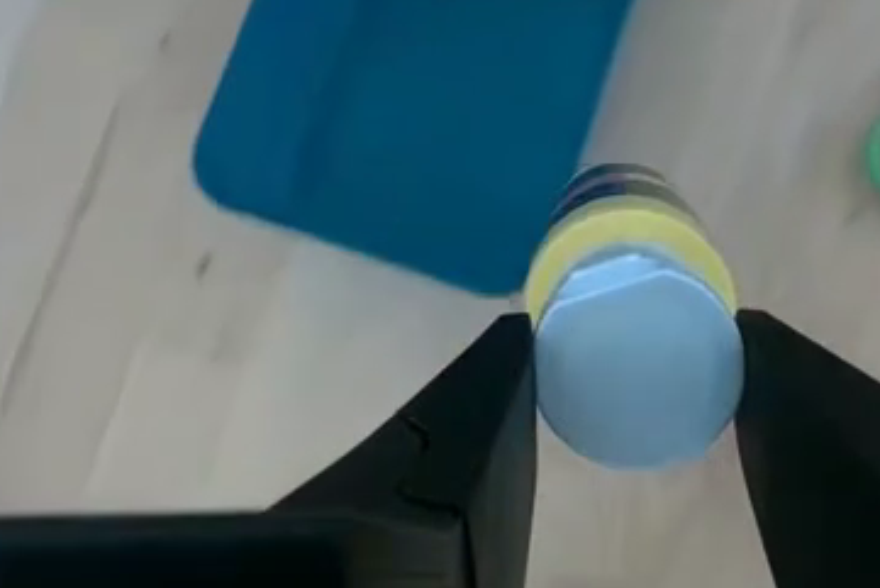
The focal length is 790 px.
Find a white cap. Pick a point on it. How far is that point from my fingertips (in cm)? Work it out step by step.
Where the fingertips would meet: at (628, 339), depth ≈ 11.0 cm
White cap: at (637, 350), depth ≈ 9.2 cm
Forward = object depth − fingertip depth = 9.2 − 11.0 = -1.8 cm
Right of the fingertips ≈ -0.1 cm
Down from the fingertips ≈ -0.2 cm
Straight-line distance = √(forward² + right² + down²) = √((-1.8)² + (-0.1)² + (-0.2)²) = 1.8 cm
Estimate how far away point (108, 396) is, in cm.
31.8
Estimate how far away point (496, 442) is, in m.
0.071
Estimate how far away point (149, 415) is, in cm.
31.7
